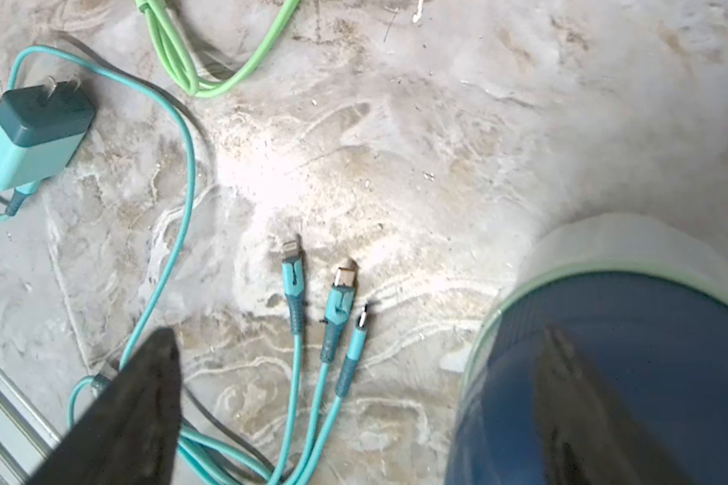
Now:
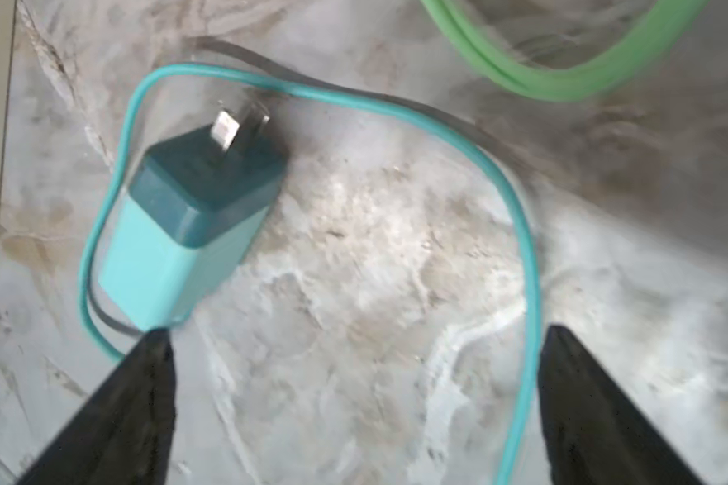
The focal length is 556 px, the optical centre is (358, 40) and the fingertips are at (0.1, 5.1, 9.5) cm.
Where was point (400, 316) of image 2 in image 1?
[142, 203]
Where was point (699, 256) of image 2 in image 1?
[268, 184]
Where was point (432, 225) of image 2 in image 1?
[161, 156]
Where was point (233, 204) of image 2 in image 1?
[51, 127]
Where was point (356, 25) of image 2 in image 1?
[137, 39]
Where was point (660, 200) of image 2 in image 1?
[255, 154]
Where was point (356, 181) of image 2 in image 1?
[129, 127]
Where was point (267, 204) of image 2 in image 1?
[81, 133]
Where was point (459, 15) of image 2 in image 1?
[176, 43]
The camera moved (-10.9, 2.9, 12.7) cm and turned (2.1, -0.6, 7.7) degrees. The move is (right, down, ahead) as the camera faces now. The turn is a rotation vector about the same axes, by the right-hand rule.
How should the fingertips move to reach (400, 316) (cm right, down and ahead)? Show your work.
In image 1: (142, 203)
Lens distortion: small
With the camera's turn undone = (142, 203) rotated by (-2.1, 0.6, -7.7) degrees = (171, 252)
Parallax in x = 171 - 400 = -229 px
Pixels from centre = 171 - 358 = -187 px
Depth = (focal length * move right - pixels from centre * move ahead) / parallax = (556 * (-10.9) - (-187) * 12.7) / (-229) = (-6060.4 - (-2374.9)) / (-229) = -3685.5 / (-229) = 16.1 cm
Right of the camera ~ 1.2 cm
Down from the camera ~ 7.5 cm
Offset = (right, down, depth) - fingertips = (1.2, 7.5, 16.1) - (0.1, 5.1, 9.5) = (1.1, 2.4, 6.6) cm
Between the fingers? no
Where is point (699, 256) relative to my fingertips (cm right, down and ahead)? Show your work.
In image 1: (268, 184)
Lens distortion: small
With the camera's turn undone = (268, 184) rotated by (-2.1, 0.6, -7.7) degrees = (295, 216)
Parallax in x = 295 - 699 = -404 px
Pixels from centre = 295 - 358 = -63 px
Depth = (focal length * move right - pixels from centre * move ahead) / parallax = (556 * (-10.9) - (-63) * 12.7) / (-404) = (-6060.4 - (-800.1)) / (-404) = -5260.3 / (-404) = 13.0 cm
Right of the camera ~ 8.0 cm
Down from the camera ~ 4.7 cm
Offset = (right, down, depth) - fingertips = (8.0, 4.7, 13.0) - (0.1, 5.1, 9.5) = (7.9, -0.4, 3.5) cm
Between the fingers? no
